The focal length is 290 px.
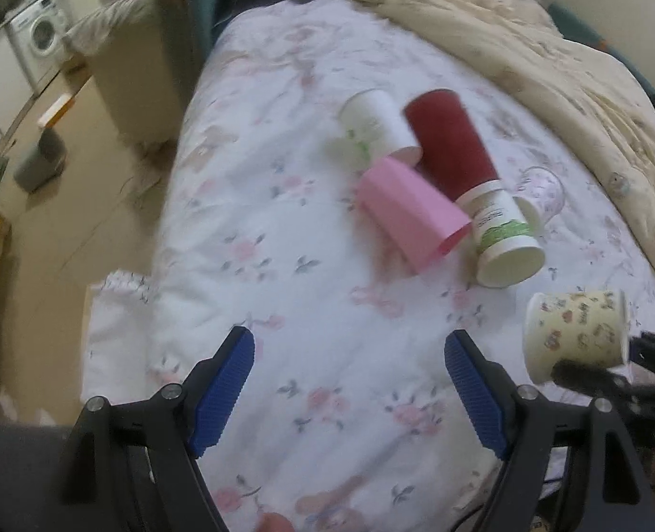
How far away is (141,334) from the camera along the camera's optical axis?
0.500m

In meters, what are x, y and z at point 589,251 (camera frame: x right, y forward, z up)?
(0.370, 0.293, 0.016)

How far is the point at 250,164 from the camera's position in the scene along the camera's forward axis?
265 millimetres

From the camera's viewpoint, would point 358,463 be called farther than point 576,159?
No

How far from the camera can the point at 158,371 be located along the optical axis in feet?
0.600

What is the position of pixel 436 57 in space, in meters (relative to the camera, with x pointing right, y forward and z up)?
(0.208, 0.441, 0.410)

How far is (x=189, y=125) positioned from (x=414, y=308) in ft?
1.082

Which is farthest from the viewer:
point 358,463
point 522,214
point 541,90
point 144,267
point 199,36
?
point 144,267

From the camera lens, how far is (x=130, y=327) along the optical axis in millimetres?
502

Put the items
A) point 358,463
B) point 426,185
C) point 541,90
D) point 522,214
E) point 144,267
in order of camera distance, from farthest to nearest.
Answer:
point 144,267 → point 541,90 → point 522,214 → point 426,185 → point 358,463

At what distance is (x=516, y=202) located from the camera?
0.851 feet

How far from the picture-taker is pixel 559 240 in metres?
0.299

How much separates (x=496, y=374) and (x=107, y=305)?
687 mm

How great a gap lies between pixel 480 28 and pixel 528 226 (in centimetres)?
50.4

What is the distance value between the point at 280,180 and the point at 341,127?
108mm

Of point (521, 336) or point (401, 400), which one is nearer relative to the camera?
point (401, 400)

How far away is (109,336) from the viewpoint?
486mm

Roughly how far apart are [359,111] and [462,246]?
17.4cm

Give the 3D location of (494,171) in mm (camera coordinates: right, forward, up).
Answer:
(172, 257, 98)

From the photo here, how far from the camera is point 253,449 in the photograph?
16.9cm

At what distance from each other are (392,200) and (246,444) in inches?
8.66

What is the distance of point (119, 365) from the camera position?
1.547 feet

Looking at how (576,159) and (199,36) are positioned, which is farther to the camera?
(576,159)
